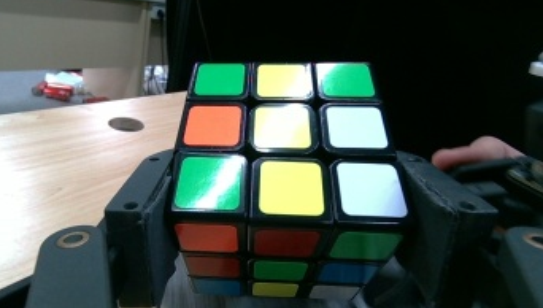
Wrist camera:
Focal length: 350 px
**What's the camera depth reading for pixel x=442, y=248? I need it in cm.**
7.4

**Report the depth value at pixel x=427, y=197. I need it in cm.**
8.2

**Camera distance of pixel x=242, y=202? I need it in cm.**
8.5

**What is the distance between the camera and pixel x=527, y=251? I need it in cm.**
6.4

**Which is the closer of the two, pixel x=16, y=292 or pixel x=200, y=127?**
pixel x=16, y=292

**From this vantage point, how far off is pixel x=97, y=180? I need it in cm.**
34.8

**Roughly how far is pixel x=16, y=292 from pixel x=97, y=180 in the actual scene? I need it in cm.**
31.6

